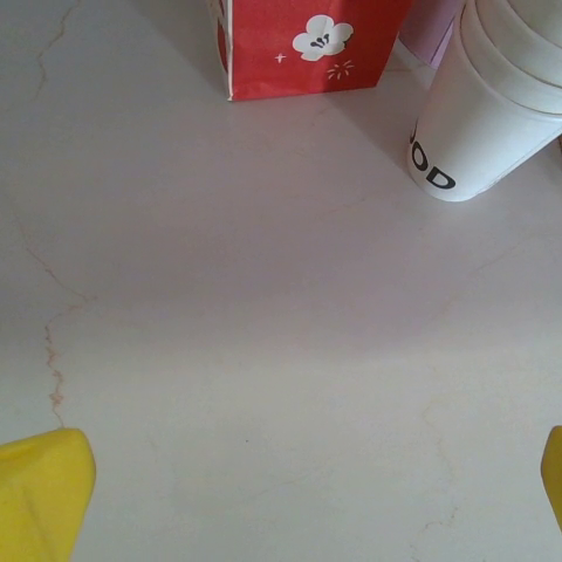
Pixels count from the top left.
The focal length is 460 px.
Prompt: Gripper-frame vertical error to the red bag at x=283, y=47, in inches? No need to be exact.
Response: Move the gripper 3 inches up.

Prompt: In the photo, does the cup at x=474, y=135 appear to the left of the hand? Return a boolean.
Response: false

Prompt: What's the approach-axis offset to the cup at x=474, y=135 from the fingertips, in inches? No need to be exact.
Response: 7 inches along the approach axis.

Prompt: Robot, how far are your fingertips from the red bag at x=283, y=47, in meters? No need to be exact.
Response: Estimated at 0.25 meters.

